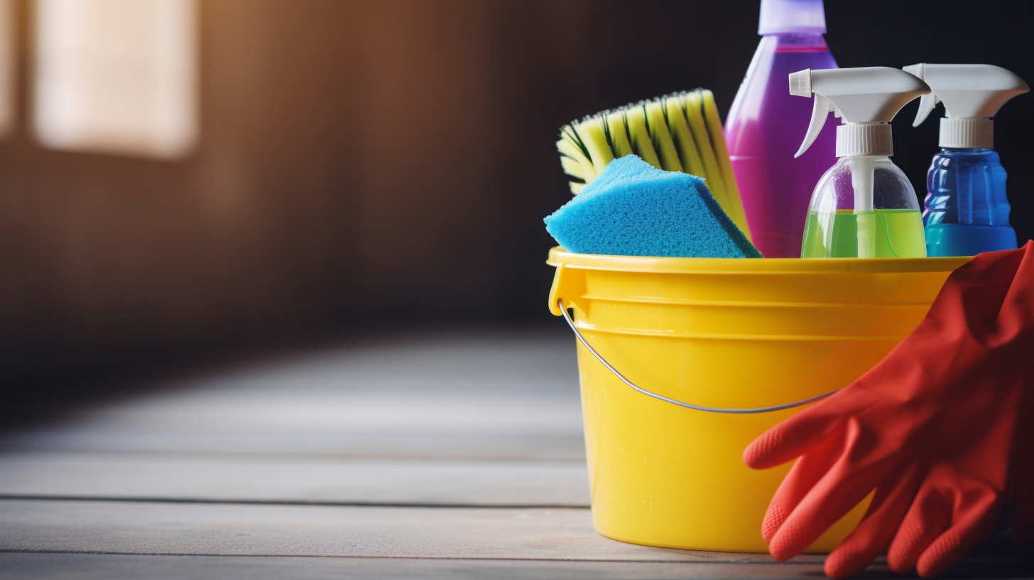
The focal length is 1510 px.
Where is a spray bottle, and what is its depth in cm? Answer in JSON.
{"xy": [967, 158], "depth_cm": 101.4}
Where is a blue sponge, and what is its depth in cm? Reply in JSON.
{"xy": [646, 215], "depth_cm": 97.2}
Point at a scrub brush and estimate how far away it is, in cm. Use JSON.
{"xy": [655, 145], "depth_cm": 108.8}
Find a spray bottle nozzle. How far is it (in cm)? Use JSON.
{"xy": [855, 99], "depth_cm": 95.6}
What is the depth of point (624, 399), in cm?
100.0
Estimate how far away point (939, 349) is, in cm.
92.1
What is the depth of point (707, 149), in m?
1.087
